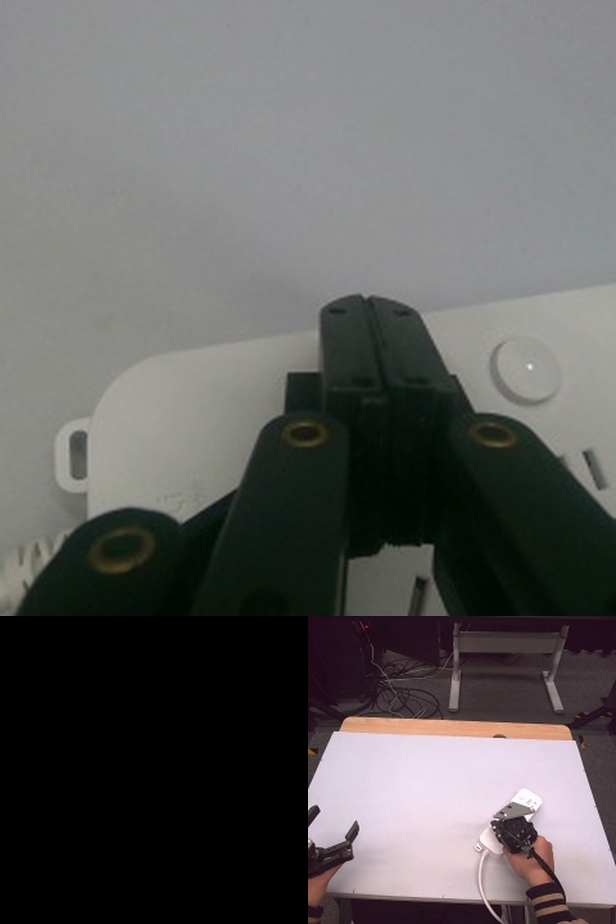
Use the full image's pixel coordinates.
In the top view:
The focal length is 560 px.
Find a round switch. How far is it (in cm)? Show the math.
Position in the image: (527, 368)
Edges: (499, 345), (550, 396)
Apparent size = √((550 − 499)² + (396 − 345)²) = 72 px
True size ≈ 1.5 cm
Depth = focal length × true size ÷ apparent size = 560 × 1.5 ÷ 72 = 11.7 cm
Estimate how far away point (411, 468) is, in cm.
7.5
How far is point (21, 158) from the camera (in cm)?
17.1
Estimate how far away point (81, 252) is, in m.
0.158
